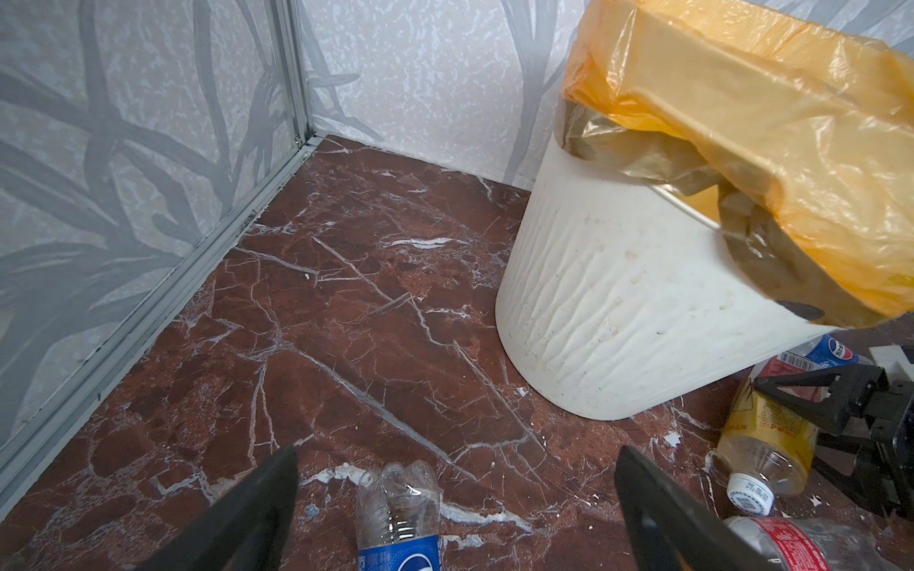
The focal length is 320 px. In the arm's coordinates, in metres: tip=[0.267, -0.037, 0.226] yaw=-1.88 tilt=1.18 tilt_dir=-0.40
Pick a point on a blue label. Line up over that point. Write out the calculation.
Blue label: at (414, 550)
Going straight down, the gripper lands at: (403, 530)
Gap right in the image ≈ 0.007 m
Gap up in the image ≈ -0.010 m
Image right, in the arm's axes = (cos(yaw), sin(yaw)) = (cos(-1.88), sin(-1.88)) = (-0.304, -0.953)
Image up, in the arm's axes = (-sin(yaw), cos(yaw)) = (0.953, -0.304)
Move = gap right × image right + gap up × image up = 0.007 × (-0.304, -0.953) + (-0.010) × (0.953, -0.304) = (-0.012, -0.004) m
Target = tip + move = (0.267, -0.037) + (-0.012, -0.004) = (0.255, -0.041) m
Distance to move = √((-0.012)² + (-0.004)²) = 0.013 m
Lined up to begin with (within 0.02 m)? 0.013 < 0.02, so yes
